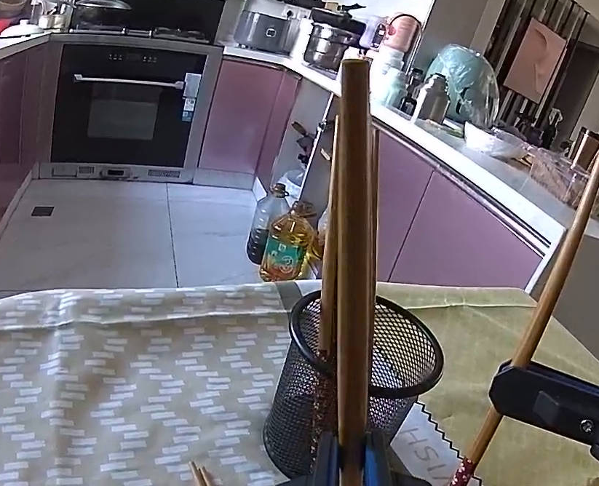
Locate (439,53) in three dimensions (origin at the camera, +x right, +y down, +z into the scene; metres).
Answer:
(0.535, -0.793, 1.650)

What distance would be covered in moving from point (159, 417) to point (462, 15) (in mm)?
1925

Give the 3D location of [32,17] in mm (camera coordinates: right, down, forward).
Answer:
(-1460, -1296, 1898)

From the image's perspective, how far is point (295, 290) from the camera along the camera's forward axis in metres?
0.406

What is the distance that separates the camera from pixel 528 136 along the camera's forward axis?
2.549 meters

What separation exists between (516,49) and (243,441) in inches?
147.76

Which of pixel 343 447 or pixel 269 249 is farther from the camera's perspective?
pixel 269 249

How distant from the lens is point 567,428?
0.124 meters

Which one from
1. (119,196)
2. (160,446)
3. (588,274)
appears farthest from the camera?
(119,196)

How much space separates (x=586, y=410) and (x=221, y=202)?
228.0 cm

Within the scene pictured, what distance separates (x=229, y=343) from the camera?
13.35 inches

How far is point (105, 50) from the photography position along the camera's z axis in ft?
6.298

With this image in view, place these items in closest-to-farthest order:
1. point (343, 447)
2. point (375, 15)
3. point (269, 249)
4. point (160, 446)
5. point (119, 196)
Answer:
point (343, 447) < point (160, 446) < point (269, 249) < point (375, 15) < point (119, 196)

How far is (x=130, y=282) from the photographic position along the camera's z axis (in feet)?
5.127

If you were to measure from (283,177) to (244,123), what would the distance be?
483 millimetres

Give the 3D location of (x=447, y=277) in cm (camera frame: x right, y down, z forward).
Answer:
(33.6, 7.3, 98.5)

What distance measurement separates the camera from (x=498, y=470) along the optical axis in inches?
11.11

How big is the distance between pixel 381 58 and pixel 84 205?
57.94 inches

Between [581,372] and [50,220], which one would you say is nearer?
[581,372]

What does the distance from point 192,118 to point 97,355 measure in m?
2.137

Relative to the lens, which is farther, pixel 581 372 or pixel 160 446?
pixel 581 372

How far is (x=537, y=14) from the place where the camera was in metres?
3.008

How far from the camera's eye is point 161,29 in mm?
2147
